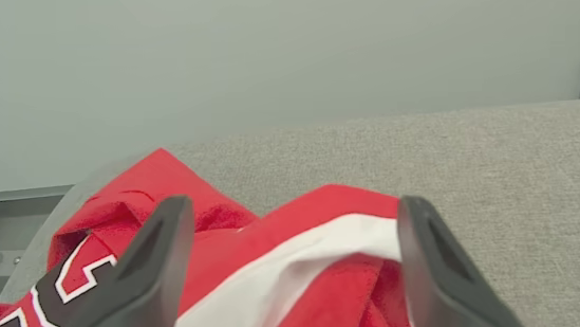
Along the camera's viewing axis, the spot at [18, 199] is 0.879 m out.
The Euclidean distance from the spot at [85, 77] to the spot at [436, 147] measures 0.526 m.
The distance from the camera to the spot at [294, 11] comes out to 0.619 m.
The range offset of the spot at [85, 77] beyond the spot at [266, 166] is 0.339 m.
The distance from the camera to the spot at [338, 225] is 0.146 m.
